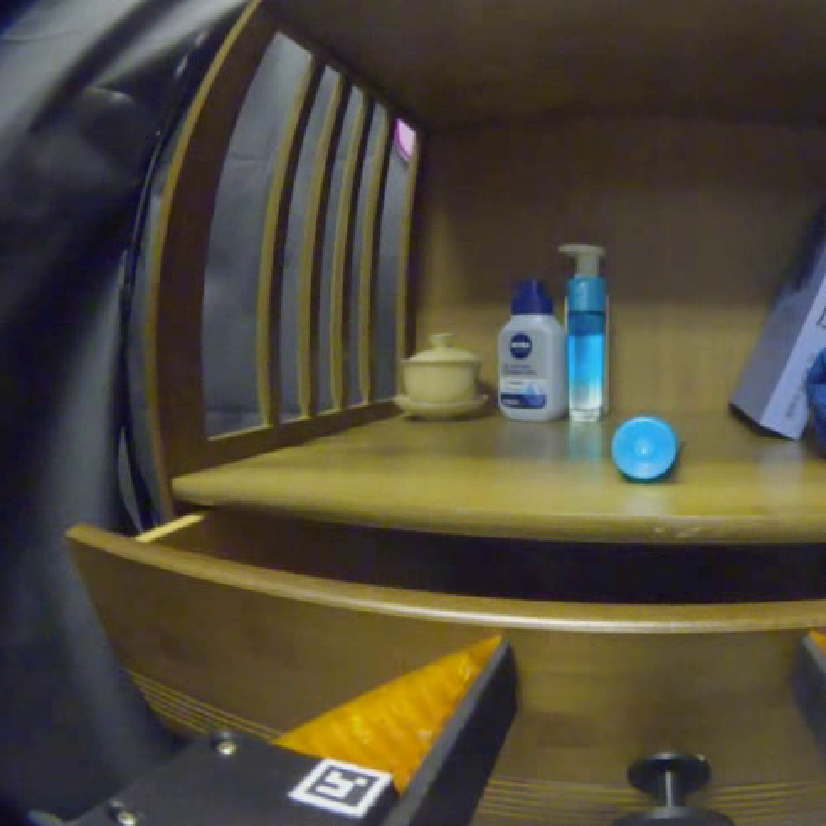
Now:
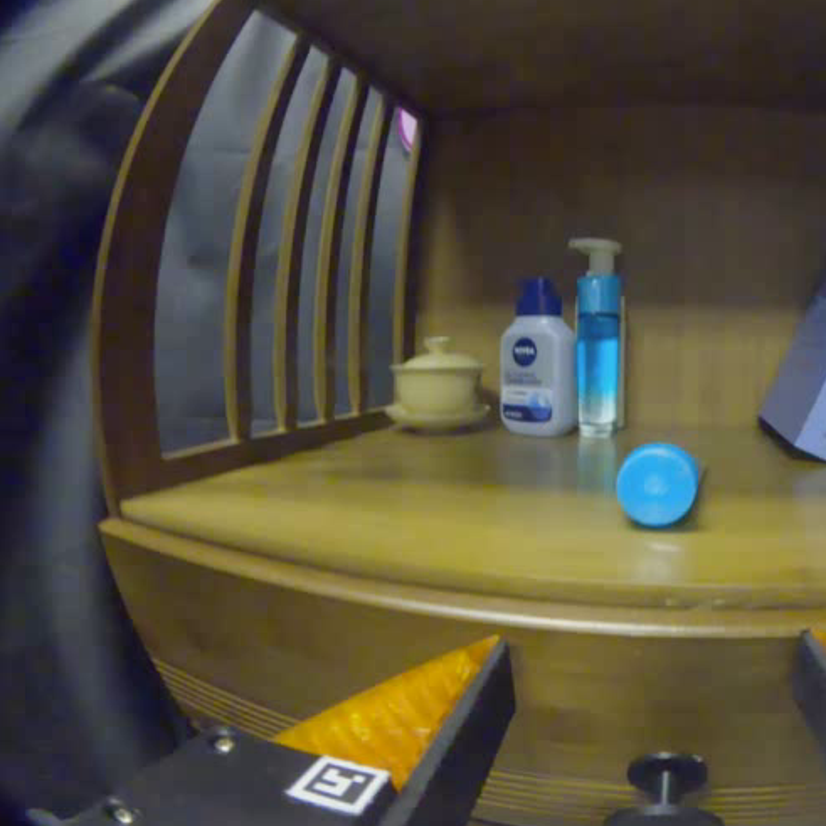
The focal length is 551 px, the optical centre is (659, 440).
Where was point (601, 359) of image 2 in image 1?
[588, 352]
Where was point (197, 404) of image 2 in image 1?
[218, 398]
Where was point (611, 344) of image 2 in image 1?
[597, 338]
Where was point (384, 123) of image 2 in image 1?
[388, 136]
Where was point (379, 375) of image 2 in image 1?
[385, 369]
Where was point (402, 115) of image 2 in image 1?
[403, 127]
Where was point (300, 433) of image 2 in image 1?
[321, 419]
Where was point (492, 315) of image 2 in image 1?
[485, 313]
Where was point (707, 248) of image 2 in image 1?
[682, 251]
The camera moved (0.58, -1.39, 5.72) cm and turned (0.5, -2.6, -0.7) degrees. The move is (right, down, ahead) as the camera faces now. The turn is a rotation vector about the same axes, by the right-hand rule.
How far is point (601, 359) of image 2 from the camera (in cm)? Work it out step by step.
In image 1: (588, 352)
Lens distortion: too large to triangulate
Depth by eye ~ 44.2 cm
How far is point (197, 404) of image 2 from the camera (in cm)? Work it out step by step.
In image 1: (218, 398)
Lens distortion: too large to triangulate
Depth by eye ~ 46.2 cm
